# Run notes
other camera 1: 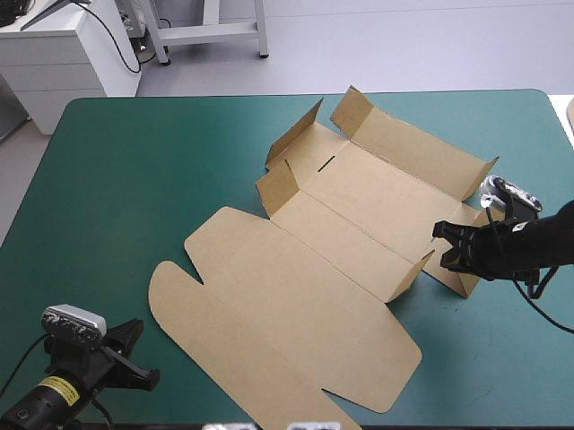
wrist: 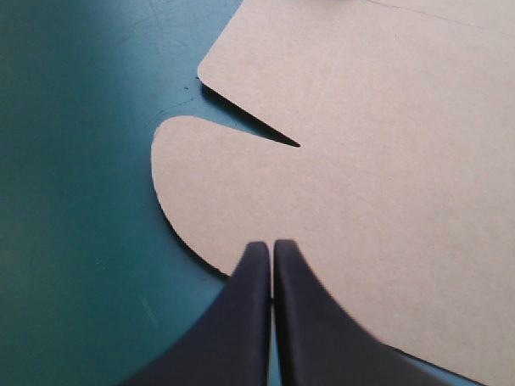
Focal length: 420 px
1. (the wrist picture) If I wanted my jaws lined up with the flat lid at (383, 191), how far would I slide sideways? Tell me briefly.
Just about 6.6 centimeters to the right.
